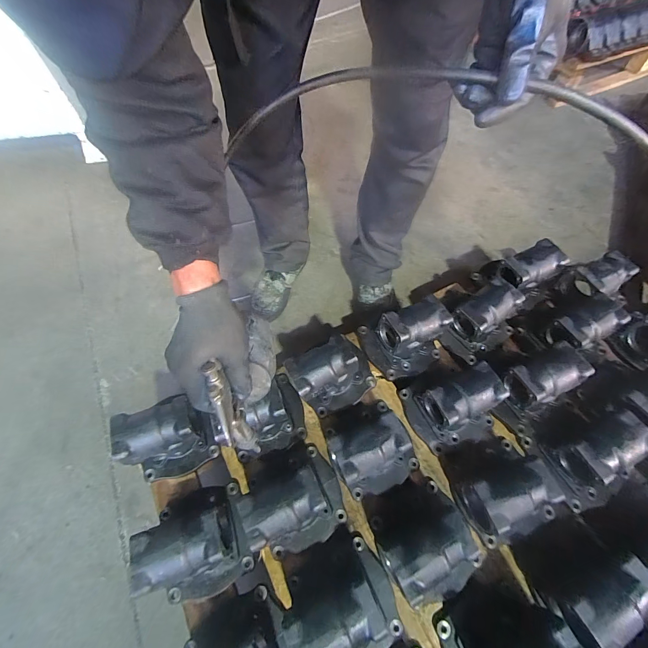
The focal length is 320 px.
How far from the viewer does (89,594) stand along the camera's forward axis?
1.994 ft

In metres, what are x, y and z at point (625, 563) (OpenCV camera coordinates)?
(0.410, 0.326, 0.438)

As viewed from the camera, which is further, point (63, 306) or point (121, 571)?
point (63, 306)

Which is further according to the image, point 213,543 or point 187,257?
point 213,543

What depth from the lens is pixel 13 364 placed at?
2.761 feet

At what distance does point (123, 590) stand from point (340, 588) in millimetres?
432

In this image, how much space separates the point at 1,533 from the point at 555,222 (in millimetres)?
1622

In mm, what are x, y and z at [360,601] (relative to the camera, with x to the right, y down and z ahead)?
(48, 364, 423)

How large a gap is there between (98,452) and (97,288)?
18.53 inches

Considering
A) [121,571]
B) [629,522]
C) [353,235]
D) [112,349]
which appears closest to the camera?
[629,522]

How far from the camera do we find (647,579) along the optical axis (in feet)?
1.42

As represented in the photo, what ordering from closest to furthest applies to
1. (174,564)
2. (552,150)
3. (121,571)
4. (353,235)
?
(174,564)
(121,571)
(353,235)
(552,150)

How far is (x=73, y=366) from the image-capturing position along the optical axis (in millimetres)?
834

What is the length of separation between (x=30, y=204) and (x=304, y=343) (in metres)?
1.11

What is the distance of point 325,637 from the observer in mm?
402

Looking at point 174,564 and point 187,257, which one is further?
point 174,564

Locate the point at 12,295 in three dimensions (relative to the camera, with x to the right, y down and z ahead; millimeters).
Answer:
(-906, -83, 938)

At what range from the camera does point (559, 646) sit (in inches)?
15.79

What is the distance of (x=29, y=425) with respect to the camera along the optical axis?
2.500ft

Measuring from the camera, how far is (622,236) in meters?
0.98

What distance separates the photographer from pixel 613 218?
101.9 cm

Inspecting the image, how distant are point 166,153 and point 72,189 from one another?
1.16m

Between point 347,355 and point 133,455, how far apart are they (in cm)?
39.3
